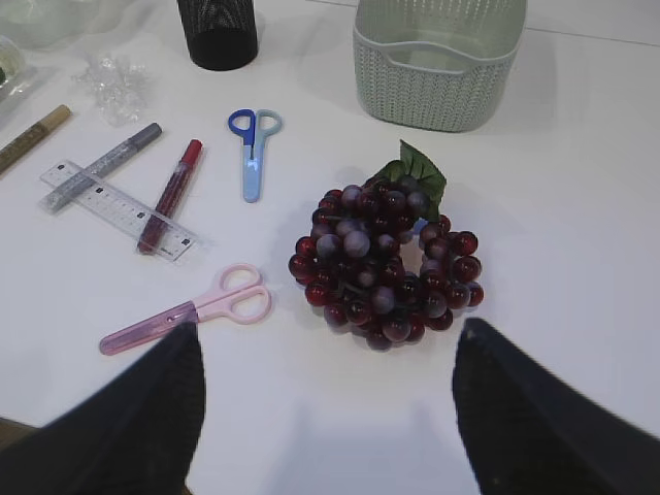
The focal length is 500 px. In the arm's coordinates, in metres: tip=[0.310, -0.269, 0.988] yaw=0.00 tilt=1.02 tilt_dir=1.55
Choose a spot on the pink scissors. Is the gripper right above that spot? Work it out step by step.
Pink scissors: pixel (219, 301)
Going straight down, the gripper lands at: (311, 477)
Error right in the image ~ -0.069 m
Error up in the image ~ 0.121 m
Image right, in the arm's axes = (cos(yaw), sin(yaw)) = (cos(0.00), sin(0.00)) = (1.000, 0.000)
Image up, in the arm's axes = (-sin(yaw), cos(yaw)) = (0.000, 1.000)
Move = error right * image right + error up * image up = -0.069 * (1.000, 0.000) + 0.121 * (0.000, 1.000) = (-0.069, 0.121) m
Target = tip + move = (0.310, -0.269) + (-0.069, 0.121) = (0.241, -0.148) m
Length of the move = sqrt((-0.069)**2 + 0.121**2) = 0.139 m
Lined up (within 0.02 m)? 0.139 >= 0.02, so no
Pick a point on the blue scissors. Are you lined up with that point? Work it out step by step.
Blue scissors: pixel (255, 134)
Going straight down, the gripper lands at: (311, 477)
Error right in the image ~ -0.055 m
Error up in the image ~ 0.310 m
Image right, in the arm's axes = (cos(yaw), sin(yaw)) = (cos(0.00), sin(0.00)) = (1.000, 0.000)
Image up, in the arm's axes = (-sin(yaw), cos(yaw)) = (0.000, 1.000)
Move = error right * image right + error up * image up = -0.055 * (1.000, 0.000) + 0.310 * (0.000, 1.000) = (-0.055, 0.310) m
Target = tip + move = (0.310, -0.269) + (-0.055, 0.310) = (0.255, 0.041) m
Length of the move = sqrt((-0.055)**2 + 0.310**2) = 0.315 m
Lined up (within 0.02 m)? 0.315 >= 0.02, so no
